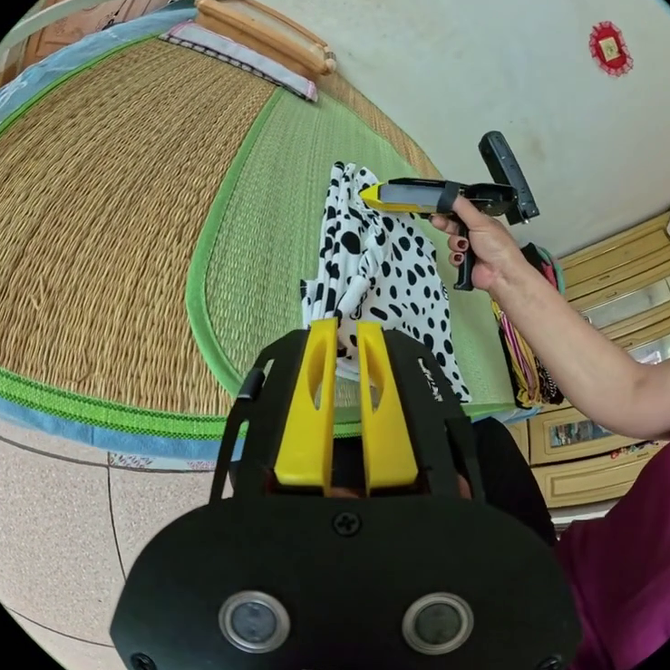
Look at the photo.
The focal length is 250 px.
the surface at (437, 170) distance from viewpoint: 52 inches.
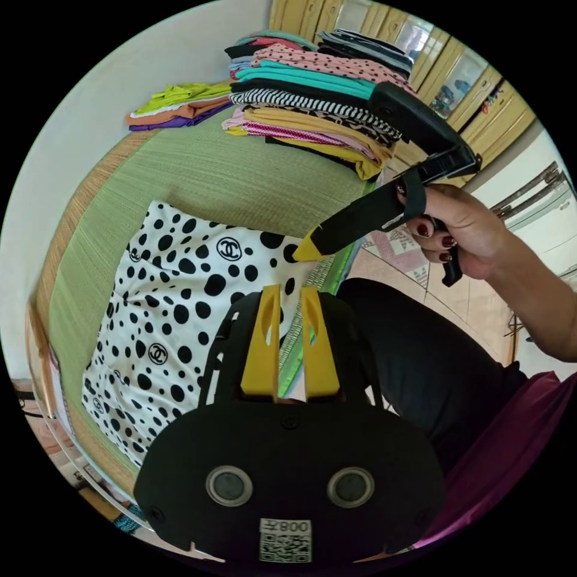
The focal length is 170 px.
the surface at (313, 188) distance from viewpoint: 16 inches.
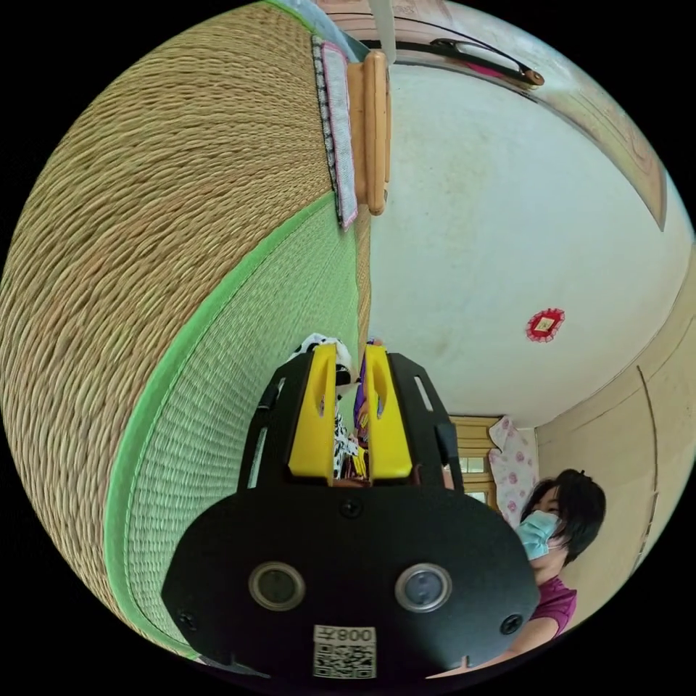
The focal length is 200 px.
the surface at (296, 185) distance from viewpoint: 9 inches.
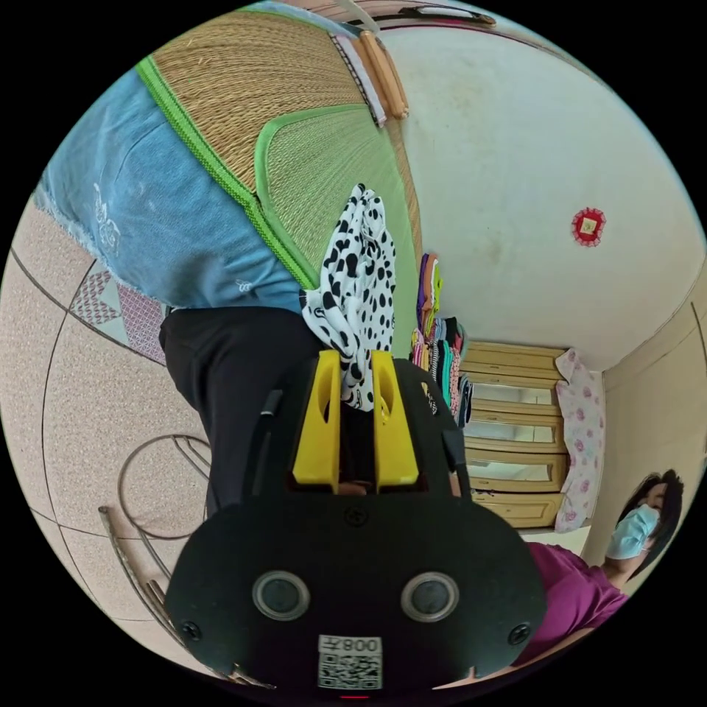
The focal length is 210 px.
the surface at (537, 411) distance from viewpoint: 82 inches.
